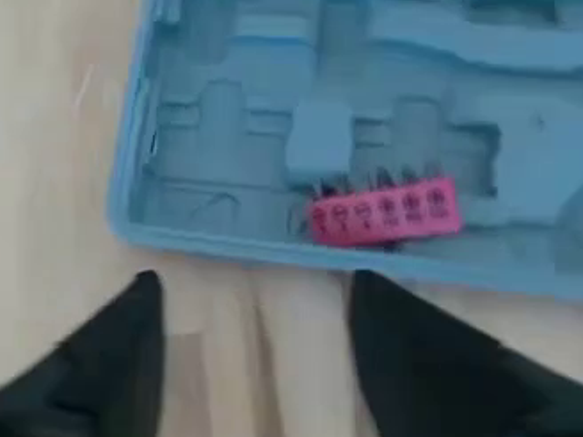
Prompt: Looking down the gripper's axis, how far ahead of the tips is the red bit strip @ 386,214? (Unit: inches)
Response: 3.5

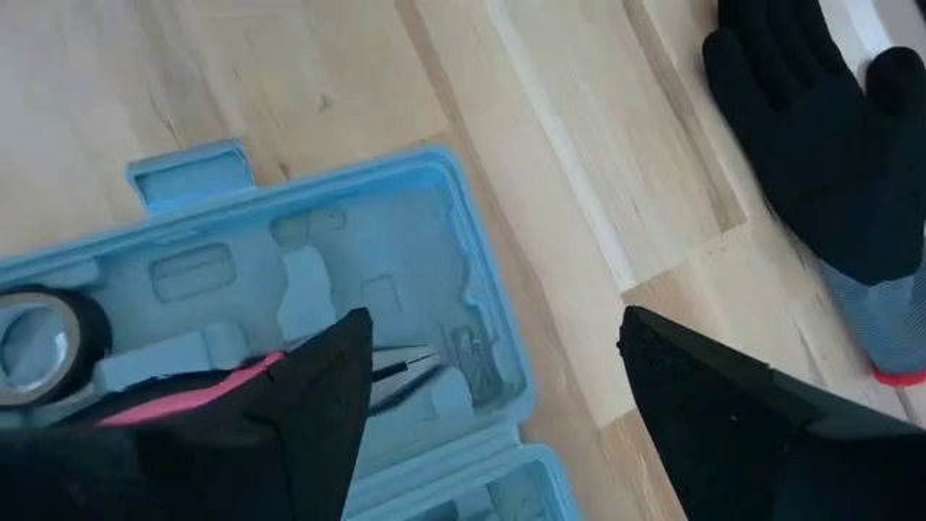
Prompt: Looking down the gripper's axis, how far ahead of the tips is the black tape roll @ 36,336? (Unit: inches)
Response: 2.0

